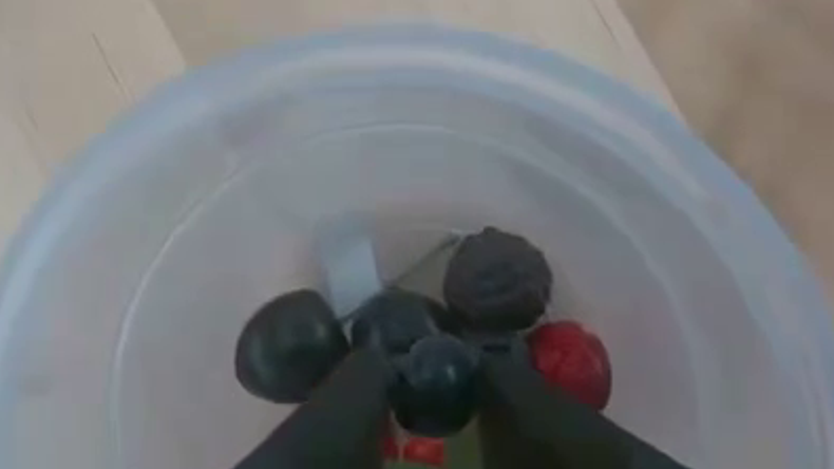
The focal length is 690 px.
Is the tupperware near 207,256 on the left or right of the gripper as seen in the photo? left
Alignment to the dark berry near 436,387, two components please: lateral and vertical. left: 0.2 centimeters / up: 0.2 centimeters
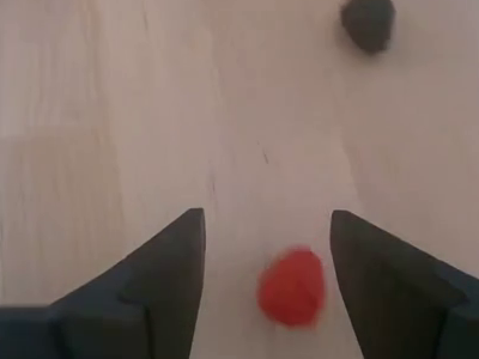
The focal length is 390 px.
Is the dark berry near 369,19 on the left or right of the gripper as seen in the photo? right
Alignment to the small red berry near 291,286, two components please: lateral and vertical. right: 0.8 centimeters / down: 2.9 centimeters
